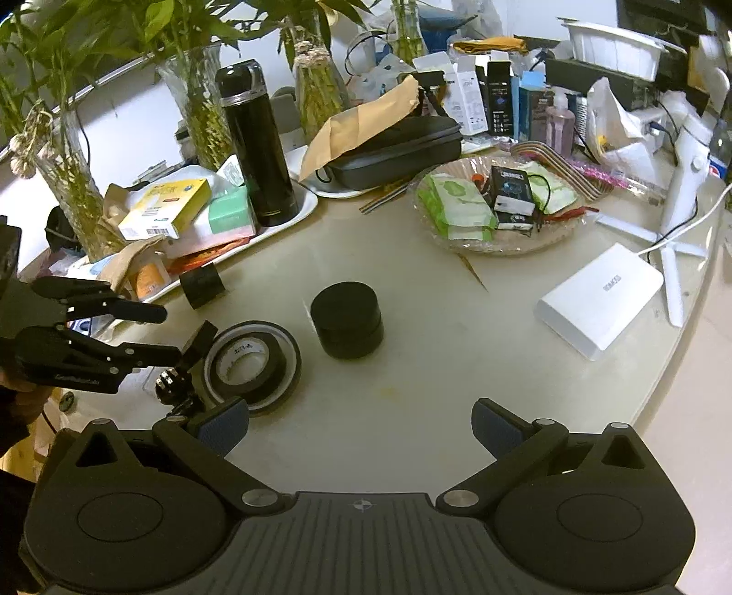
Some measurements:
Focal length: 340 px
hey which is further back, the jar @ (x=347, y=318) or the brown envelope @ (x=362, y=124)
the brown envelope
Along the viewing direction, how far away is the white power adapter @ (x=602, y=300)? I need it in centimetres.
26 centimetres
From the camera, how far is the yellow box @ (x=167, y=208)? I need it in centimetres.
38 centimetres
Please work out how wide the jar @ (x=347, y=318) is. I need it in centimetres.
5 centimetres
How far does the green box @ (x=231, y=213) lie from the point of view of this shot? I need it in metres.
0.42 metres
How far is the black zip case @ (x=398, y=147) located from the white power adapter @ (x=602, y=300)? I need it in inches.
13 inches
